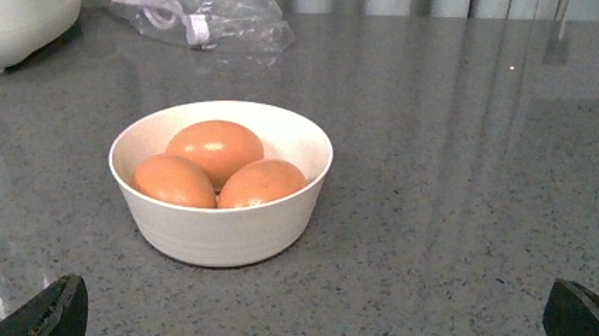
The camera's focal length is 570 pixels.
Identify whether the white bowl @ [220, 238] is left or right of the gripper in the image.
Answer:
Left
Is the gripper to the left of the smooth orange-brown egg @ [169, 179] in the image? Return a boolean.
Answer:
False
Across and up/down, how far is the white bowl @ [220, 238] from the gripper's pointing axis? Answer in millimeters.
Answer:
27 millimeters to the left and 95 millimeters down
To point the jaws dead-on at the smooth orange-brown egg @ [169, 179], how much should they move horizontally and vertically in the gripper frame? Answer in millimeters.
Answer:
54 millimeters to the left and 79 millimeters down
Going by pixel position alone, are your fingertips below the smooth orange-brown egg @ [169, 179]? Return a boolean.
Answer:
True
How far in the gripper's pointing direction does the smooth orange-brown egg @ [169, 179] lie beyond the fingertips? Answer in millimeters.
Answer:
~170 millimeters
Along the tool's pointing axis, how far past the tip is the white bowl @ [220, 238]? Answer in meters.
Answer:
~0.142 meters
